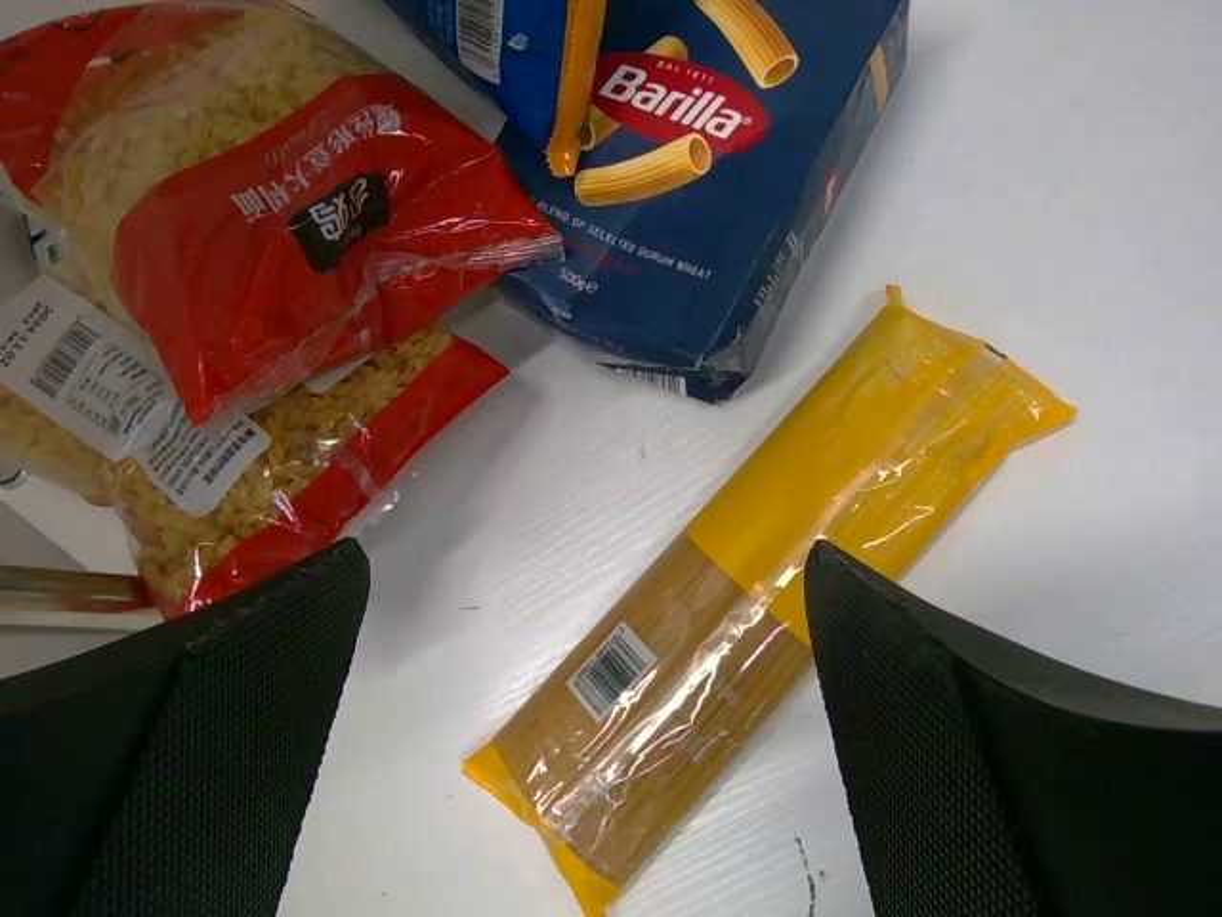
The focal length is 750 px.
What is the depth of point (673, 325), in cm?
30.5
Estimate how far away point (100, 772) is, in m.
0.072
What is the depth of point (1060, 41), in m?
0.351
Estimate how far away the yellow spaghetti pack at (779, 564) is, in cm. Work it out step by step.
True size ≈ 28.1 cm
Edge pixels: (532, 825), (987, 346)
Size in the image = √((987 - 532)² + (825 - 346)²) = 661 px
Depth = focal length · true size / size in the image = 750 · 28.1 / 661 = 31.9 cm
